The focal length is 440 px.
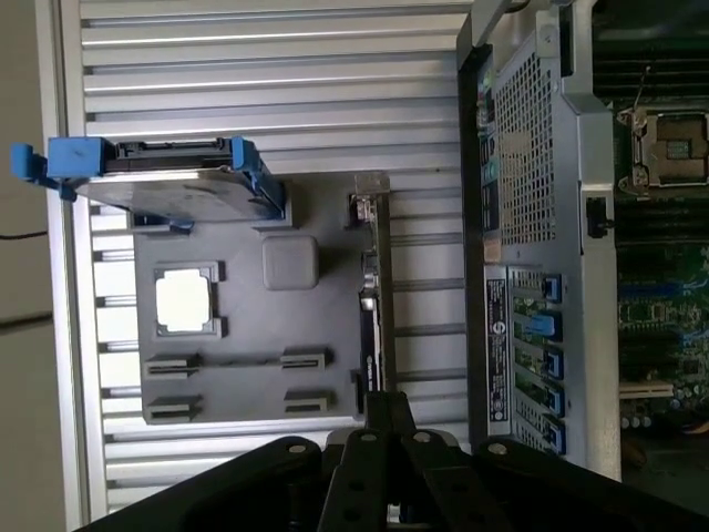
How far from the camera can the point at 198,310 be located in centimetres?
35.3

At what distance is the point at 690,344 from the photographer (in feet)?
1.184

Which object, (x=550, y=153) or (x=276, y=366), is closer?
(x=550, y=153)

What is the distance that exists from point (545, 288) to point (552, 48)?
12.5 centimetres

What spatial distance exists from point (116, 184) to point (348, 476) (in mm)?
206

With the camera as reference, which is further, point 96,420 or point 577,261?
point 96,420

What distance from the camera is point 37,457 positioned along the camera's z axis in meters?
1.096

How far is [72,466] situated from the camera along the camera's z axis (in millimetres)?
375

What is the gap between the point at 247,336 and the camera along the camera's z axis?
369mm

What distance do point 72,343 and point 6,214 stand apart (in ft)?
3.185

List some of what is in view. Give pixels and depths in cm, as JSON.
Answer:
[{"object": "processor chip", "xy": [183, 300], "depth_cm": 35.3}, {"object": "gpu", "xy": [373, 293], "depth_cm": 30.1}]

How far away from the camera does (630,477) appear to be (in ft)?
0.997

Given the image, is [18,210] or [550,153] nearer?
[550,153]

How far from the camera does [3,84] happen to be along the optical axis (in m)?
1.076

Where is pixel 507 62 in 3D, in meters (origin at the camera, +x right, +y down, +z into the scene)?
(0.102, -0.138, 0.289)

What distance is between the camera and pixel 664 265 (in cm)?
35.9

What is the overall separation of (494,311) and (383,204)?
0.128 meters

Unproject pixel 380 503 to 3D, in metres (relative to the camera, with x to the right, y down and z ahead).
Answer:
(0.005, 0.043, 0.079)
